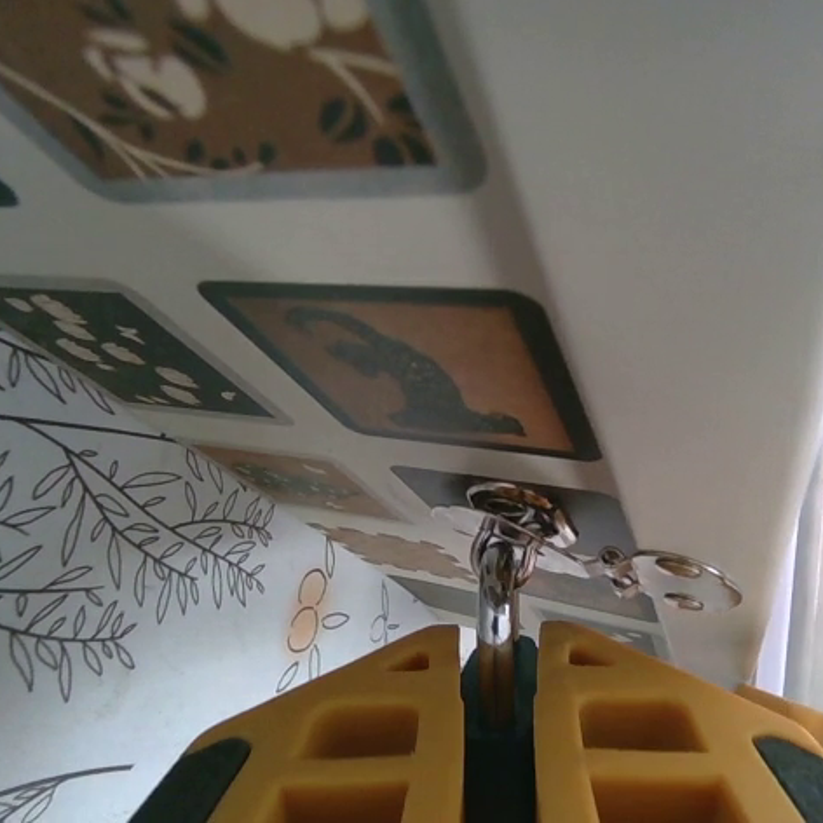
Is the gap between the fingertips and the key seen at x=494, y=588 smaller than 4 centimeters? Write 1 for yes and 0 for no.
1
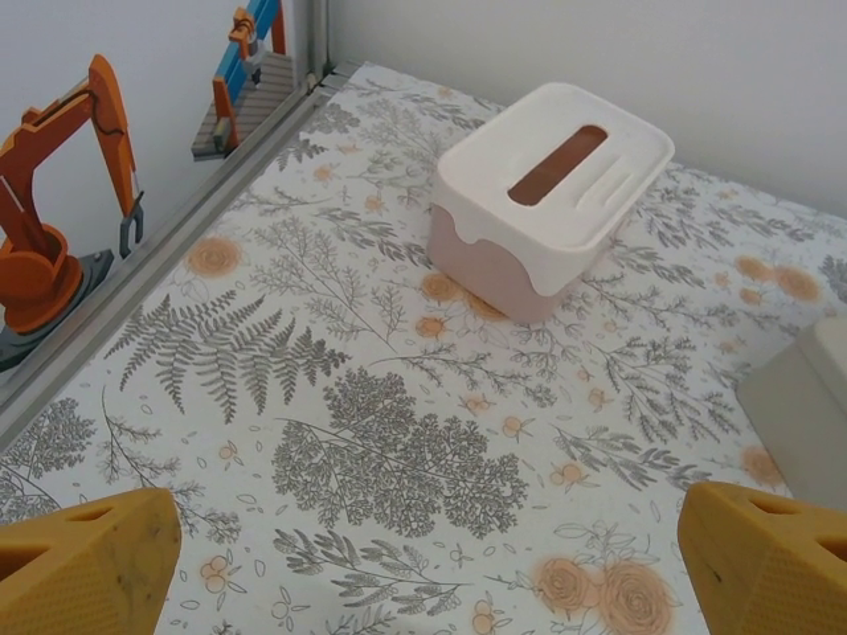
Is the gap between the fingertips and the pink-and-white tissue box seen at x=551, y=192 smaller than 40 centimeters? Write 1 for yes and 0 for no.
1
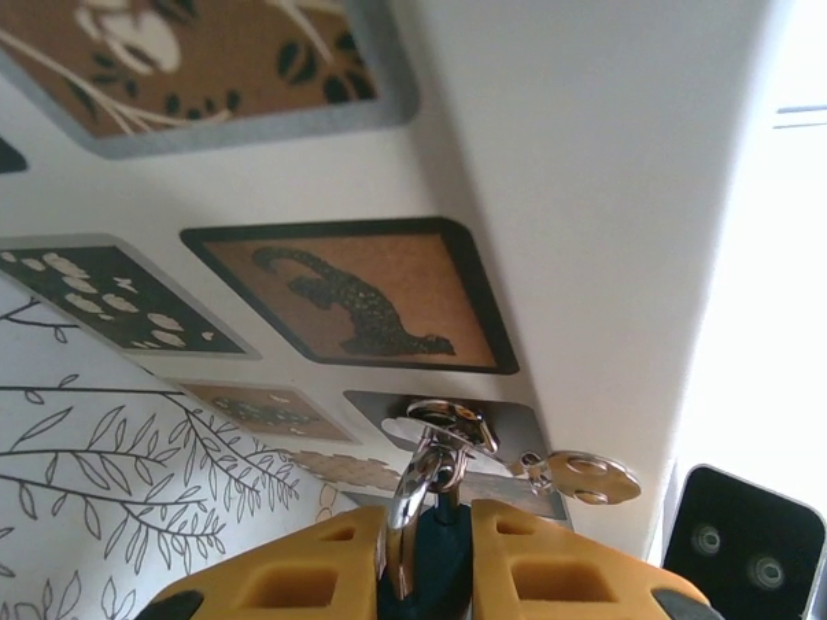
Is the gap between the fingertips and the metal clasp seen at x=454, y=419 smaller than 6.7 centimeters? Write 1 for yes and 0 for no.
1
